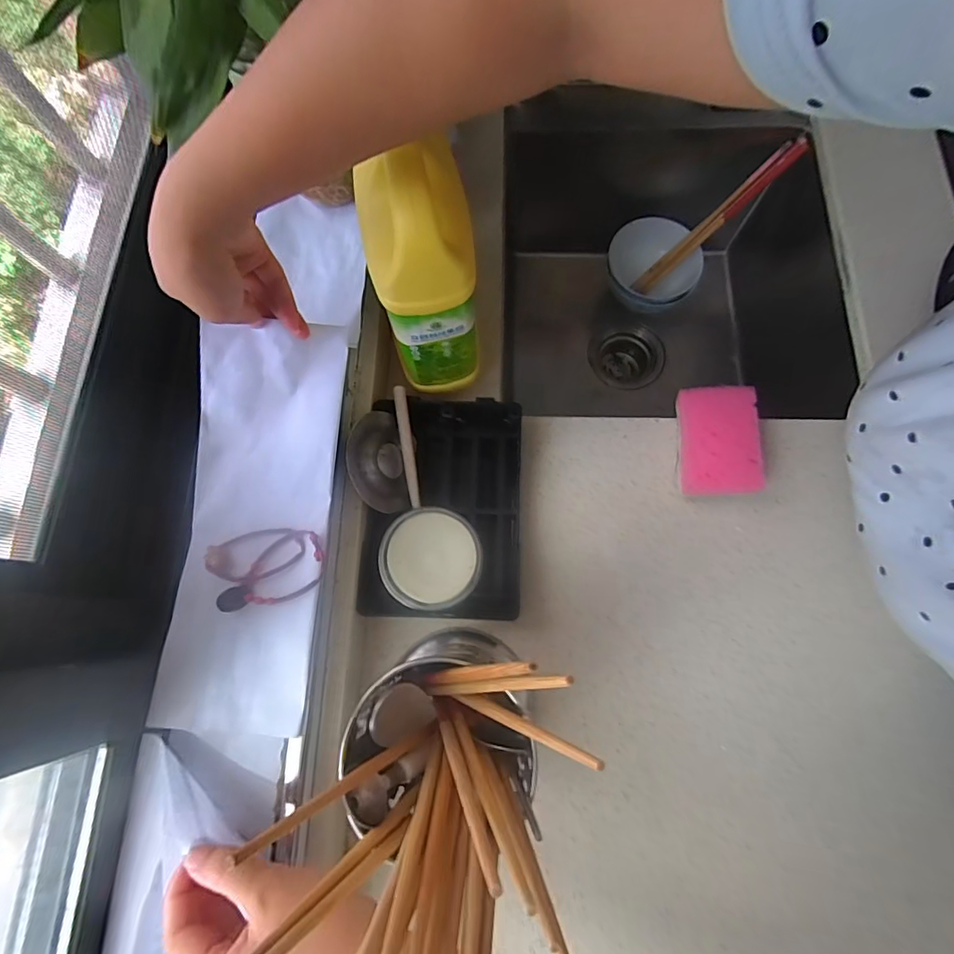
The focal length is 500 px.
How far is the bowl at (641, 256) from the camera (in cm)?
72.0
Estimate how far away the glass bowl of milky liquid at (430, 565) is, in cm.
43.0
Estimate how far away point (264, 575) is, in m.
0.354
